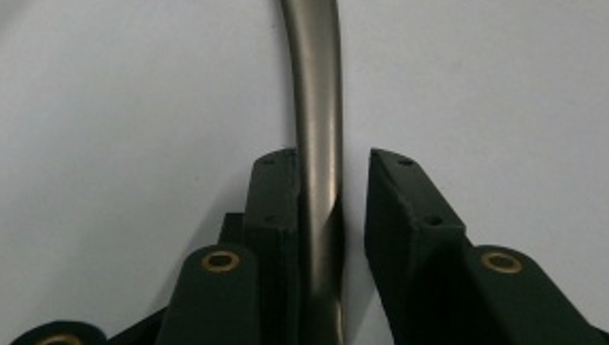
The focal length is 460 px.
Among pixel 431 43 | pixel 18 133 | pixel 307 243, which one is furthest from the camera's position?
pixel 431 43

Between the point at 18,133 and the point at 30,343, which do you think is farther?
the point at 18,133

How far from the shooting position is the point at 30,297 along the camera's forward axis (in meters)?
0.100

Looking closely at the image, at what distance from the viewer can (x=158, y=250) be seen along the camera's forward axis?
0.350 ft

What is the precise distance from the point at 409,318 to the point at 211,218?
55 millimetres

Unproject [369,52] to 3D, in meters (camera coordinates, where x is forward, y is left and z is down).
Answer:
(0.135, -0.019, -0.035)

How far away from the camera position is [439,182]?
0.396 ft

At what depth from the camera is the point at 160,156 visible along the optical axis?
11.6 cm

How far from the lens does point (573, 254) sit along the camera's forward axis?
0.117 metres

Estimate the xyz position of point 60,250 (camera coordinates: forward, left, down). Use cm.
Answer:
(10.4, 5.6, 1.8)

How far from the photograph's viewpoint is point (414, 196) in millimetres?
78

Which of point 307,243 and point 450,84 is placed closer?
point 307,243

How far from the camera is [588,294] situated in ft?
0.370

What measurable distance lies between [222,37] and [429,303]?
0.094m

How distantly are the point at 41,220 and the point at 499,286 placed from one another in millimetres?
98

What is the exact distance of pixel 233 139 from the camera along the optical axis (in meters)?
0.120

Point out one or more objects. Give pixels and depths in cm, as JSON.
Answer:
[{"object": "handle", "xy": [316, 86], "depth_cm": 12.1}]

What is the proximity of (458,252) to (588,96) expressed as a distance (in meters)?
0.095
